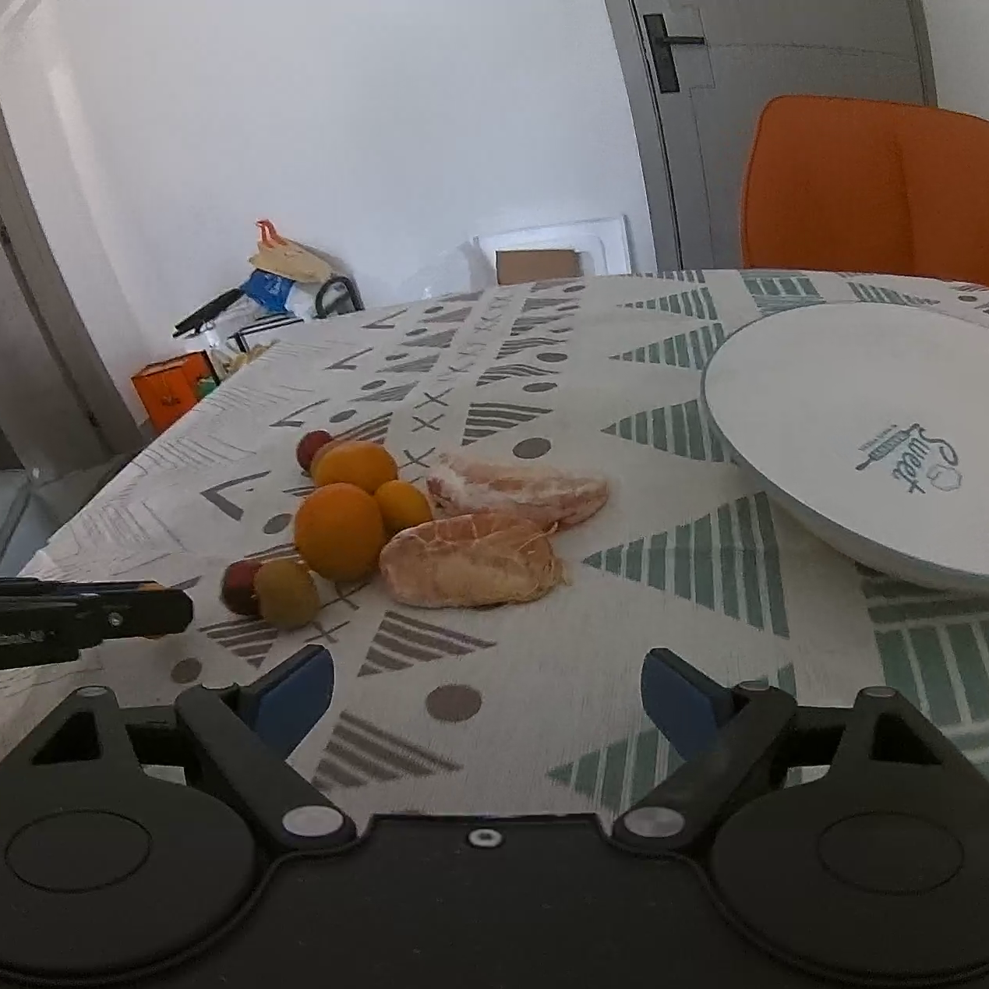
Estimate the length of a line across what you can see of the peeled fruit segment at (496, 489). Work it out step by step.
Actual size: about 7.9 cm
Edges: (426, 478), (602, 506)
Size in pixels = sqrt((602 - 426)^2 + (506 - 478)^2) = 178 px
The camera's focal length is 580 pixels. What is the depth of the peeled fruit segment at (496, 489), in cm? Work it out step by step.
Depth = focal length * actual size / size in pixels = 580 * 7.9 / 178 = 25.7 cm
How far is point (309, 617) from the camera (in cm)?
22.6
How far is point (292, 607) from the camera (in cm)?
22.1
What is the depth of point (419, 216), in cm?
164.2
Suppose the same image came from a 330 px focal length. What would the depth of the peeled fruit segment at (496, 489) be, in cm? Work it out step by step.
Depth = focal length * actual size / size in pixels = 330 * 7.9 / 178 = 14.6 cm
